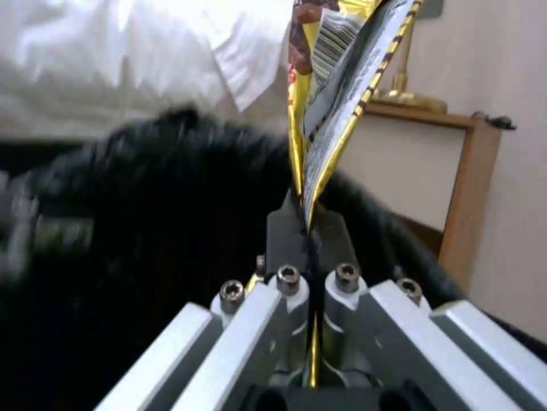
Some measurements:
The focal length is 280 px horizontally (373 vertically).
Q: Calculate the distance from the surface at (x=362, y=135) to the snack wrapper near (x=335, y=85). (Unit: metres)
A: I get 0.536 metres.
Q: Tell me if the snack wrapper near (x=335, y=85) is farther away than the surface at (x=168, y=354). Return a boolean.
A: true
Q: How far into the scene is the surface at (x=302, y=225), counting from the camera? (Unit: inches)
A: Close to 4.8 inches.
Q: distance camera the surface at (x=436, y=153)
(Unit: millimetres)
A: Its depth is about 528 millimetres.
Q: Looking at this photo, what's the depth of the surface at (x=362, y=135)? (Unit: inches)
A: I'd say 24.8 inches.
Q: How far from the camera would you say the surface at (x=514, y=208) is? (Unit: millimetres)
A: Maybe 757 millimetres.
